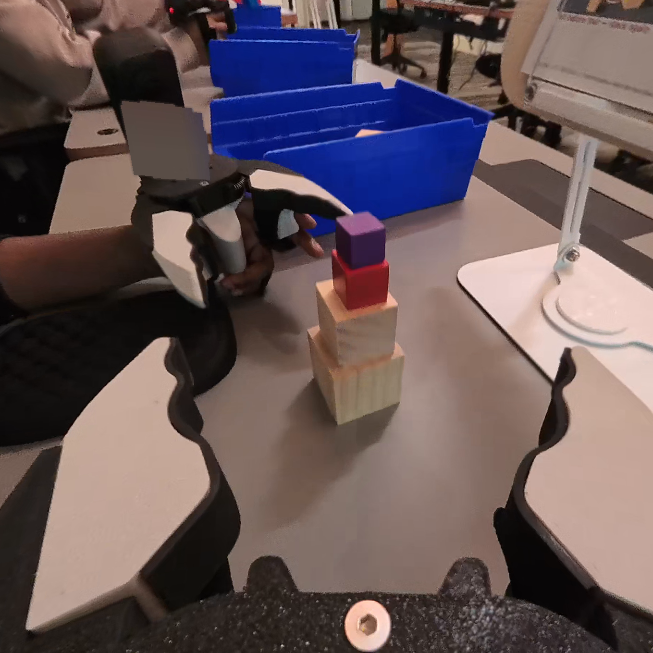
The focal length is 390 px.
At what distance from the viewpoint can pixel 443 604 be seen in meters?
0.047

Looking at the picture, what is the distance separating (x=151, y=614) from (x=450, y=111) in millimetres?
593

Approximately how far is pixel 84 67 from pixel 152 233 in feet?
2.615

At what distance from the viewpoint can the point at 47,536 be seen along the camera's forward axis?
0.217 ft

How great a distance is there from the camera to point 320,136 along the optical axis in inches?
23.44

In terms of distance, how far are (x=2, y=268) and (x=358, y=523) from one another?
0.360m

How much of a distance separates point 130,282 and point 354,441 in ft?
0.877

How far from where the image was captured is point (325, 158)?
40.5 cm

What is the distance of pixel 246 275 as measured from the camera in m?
0.352

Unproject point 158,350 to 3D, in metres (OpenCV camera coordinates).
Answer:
(-0.047, 0.008, 0.117)

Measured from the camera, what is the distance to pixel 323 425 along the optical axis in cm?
26.9

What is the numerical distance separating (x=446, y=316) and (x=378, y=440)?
14.7 cm

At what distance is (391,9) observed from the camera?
3841mm

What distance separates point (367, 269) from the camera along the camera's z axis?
0.208 meters

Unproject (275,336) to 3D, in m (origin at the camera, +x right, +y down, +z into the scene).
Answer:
(-0.042, 0.011, 0.343)

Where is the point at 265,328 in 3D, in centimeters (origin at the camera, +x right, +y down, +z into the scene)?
(-5.1, 0.4, 35.1)

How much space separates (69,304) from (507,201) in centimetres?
51.9

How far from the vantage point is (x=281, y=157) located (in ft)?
1.272
